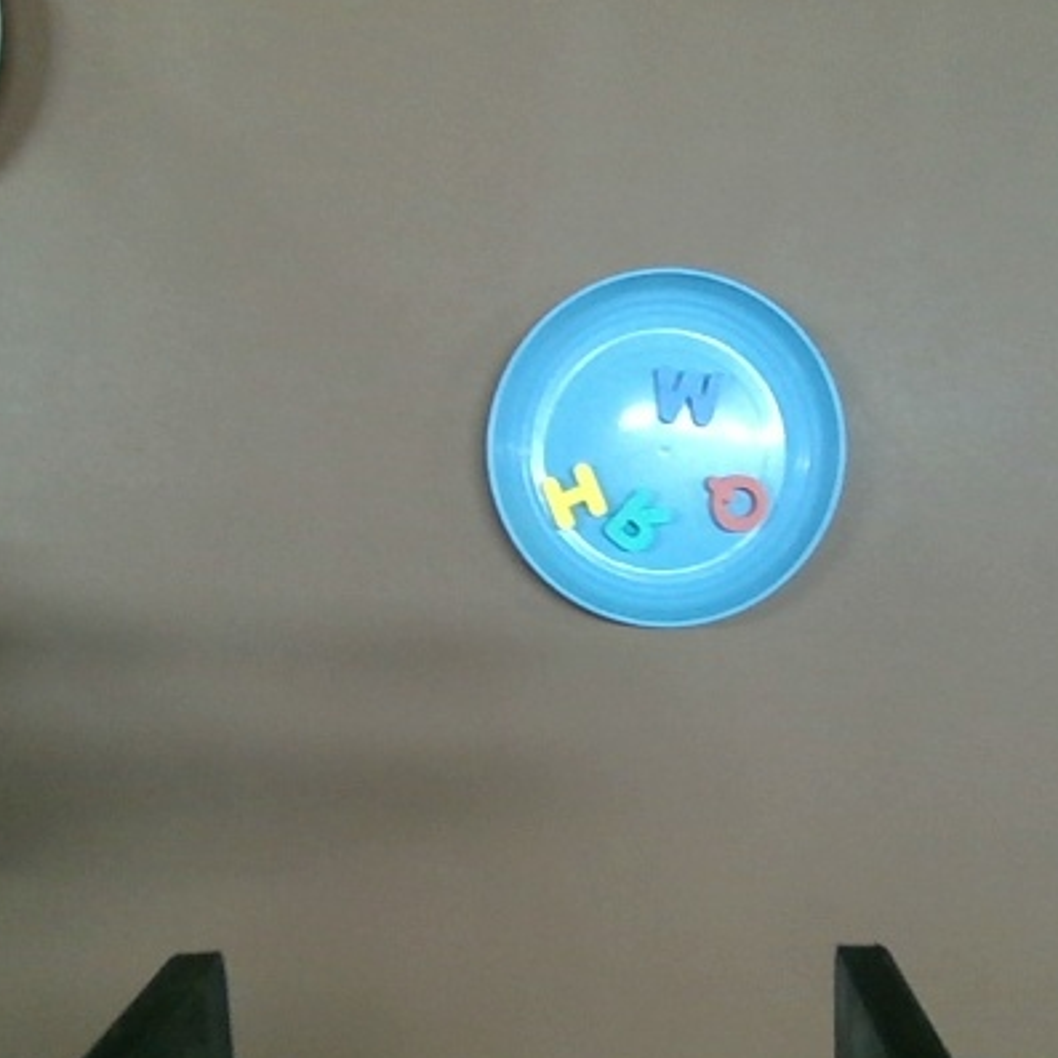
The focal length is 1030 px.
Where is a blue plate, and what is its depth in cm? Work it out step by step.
Location: (664, 411)
Edges: (489, 447), (843, 447)
Apparent size = 843 − 489 = 354 px
Actual size ≈ 19.7 cm
Depth = focal length × actual size ÷ apparent size = 1030 × 19.7 ÷ 354 = 57.3 cm
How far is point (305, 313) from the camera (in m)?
0.59
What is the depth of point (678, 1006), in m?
0.62
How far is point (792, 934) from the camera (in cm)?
62.0
